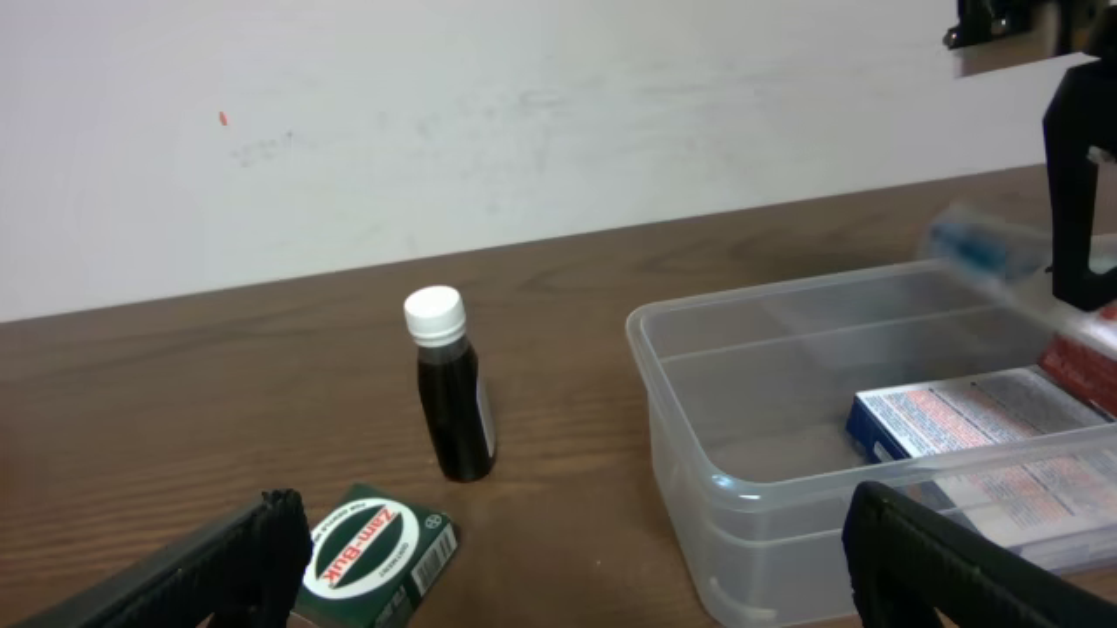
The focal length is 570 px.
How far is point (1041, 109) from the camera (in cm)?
65.4
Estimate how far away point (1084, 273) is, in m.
0.211
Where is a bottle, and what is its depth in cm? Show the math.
Location: (451, 386)
Edges: (418, 391), (480, 377)
Apparent size = √((480 - 418)² + (391 - 377)²) = 64 px
True size ≈ 3.3 cm
Distance from the camera = focal length · true size / apparent size = 570 · 3.3 / 64 = 29.4 cm
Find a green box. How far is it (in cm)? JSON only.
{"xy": [386, 541], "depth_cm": 26.9}
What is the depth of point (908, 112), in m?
0.628
